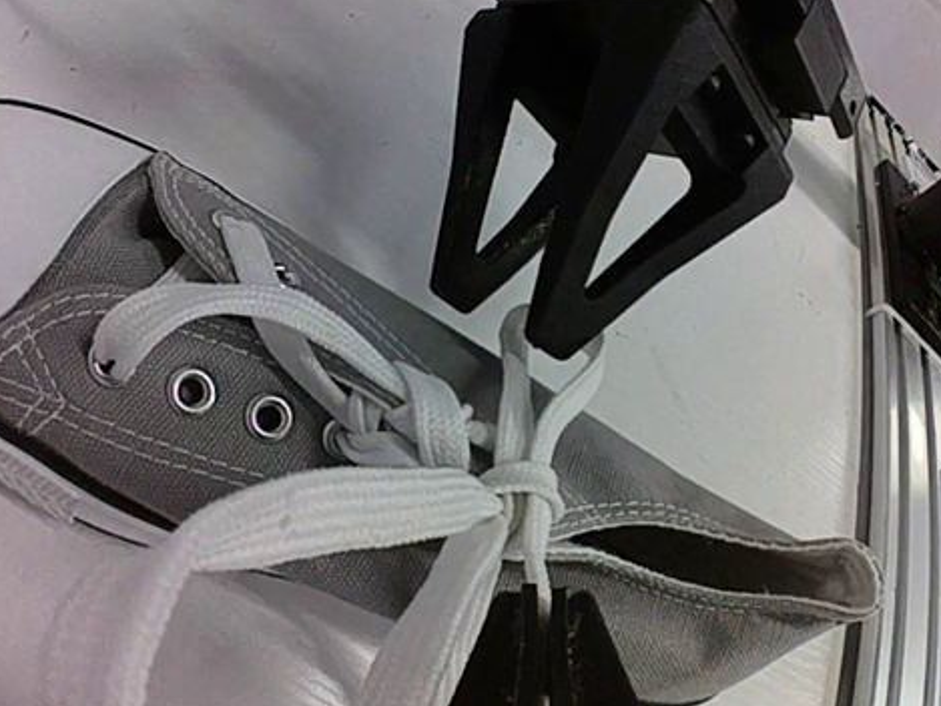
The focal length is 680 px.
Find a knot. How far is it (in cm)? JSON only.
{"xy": [524, 478], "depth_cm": 11.2}
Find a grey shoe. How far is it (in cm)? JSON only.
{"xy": [57, 217], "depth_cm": 11.1}
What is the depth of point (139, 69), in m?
0.191
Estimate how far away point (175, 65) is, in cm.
20.1
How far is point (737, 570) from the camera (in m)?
0.144
